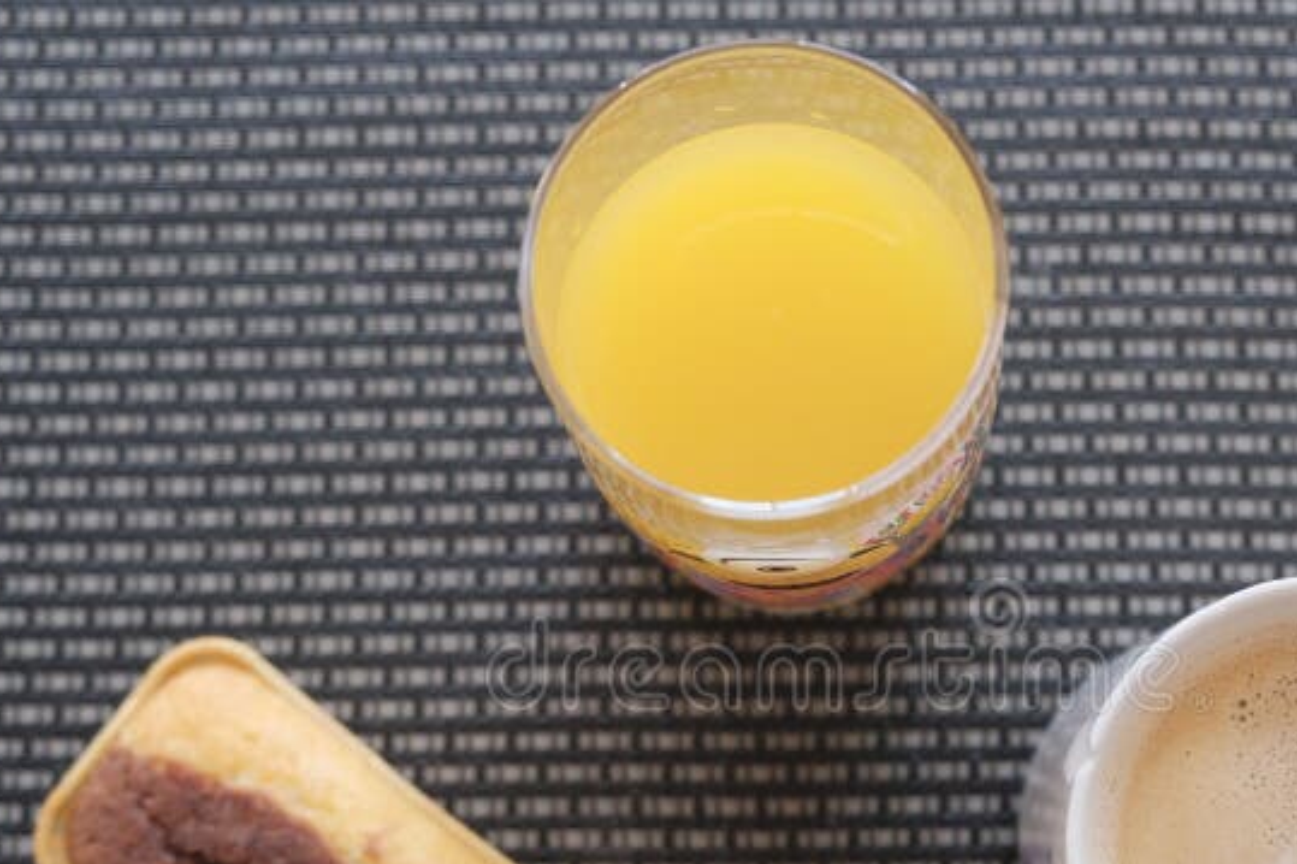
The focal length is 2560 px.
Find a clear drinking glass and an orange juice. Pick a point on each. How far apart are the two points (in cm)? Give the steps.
Clear drinking glass: pixel (802, 525), depth ≈ 38.5 cm
Orange juice: pixel (768, 311), depth ≈ 40.4 cm
Gap in the image plane ≈ 3.5 cm
Depth gap = 40.4 − 38.5 = 1.9 cm
Straight-line distance = √(gap in the image plane² + depth gap²) = √(3.5² + 1.9²) = 4.0 cm
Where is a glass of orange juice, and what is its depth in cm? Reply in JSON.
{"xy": [771, 318], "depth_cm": 40.4}
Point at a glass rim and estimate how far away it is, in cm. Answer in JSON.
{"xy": [886, 470], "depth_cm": 38.1}
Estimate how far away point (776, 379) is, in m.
0.40
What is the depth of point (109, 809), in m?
0.43
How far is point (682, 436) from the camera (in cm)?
40.4
